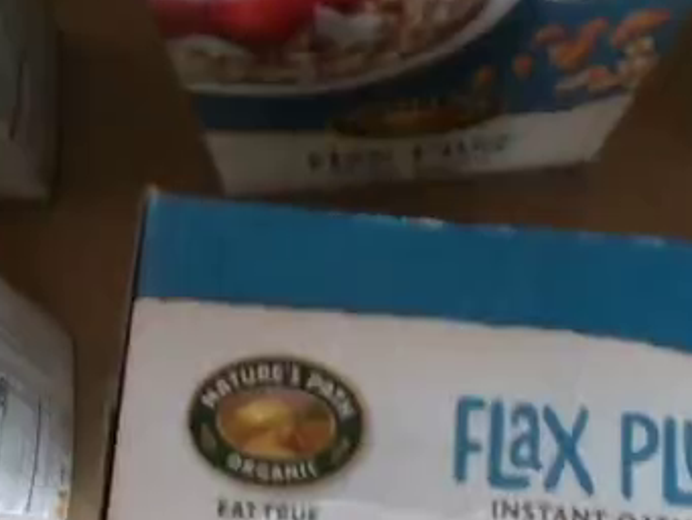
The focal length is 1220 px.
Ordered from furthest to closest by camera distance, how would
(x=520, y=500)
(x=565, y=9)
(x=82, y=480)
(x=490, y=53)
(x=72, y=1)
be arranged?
1. (x=72, y=1)
2. (x=82, y=480)
3. (x=490, y=53)
4. (x=565, y=9)
5. (x=520, y=500)

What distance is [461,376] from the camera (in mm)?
202

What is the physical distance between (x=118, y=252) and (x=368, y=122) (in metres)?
0.116

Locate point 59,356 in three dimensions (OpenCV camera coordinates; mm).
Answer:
(-90, 30, 382)

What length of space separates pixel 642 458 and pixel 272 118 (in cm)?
16.6

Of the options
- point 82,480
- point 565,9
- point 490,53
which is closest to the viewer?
point 565,9

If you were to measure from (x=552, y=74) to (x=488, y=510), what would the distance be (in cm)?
15.5

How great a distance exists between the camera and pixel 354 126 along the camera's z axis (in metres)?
0.345

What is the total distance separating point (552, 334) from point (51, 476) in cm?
21.0

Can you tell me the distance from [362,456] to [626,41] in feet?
0.496

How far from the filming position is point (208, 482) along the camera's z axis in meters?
0.198

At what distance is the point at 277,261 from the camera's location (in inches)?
8.19

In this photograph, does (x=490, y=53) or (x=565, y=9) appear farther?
(x=490, y=53)

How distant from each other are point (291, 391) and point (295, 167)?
0.186 metres

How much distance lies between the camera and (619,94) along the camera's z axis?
0.345m

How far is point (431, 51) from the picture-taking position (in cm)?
29.5

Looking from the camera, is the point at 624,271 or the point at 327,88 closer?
the point at 624,271

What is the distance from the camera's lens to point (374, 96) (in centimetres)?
32.1

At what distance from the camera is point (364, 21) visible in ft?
0.900

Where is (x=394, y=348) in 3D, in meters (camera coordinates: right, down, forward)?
(0.008, 0.015, 0.203)

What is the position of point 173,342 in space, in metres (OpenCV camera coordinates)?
(-0.029, 0.014, 0.205)

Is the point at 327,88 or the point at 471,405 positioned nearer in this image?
the point at 471,405

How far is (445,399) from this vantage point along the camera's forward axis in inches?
7.92
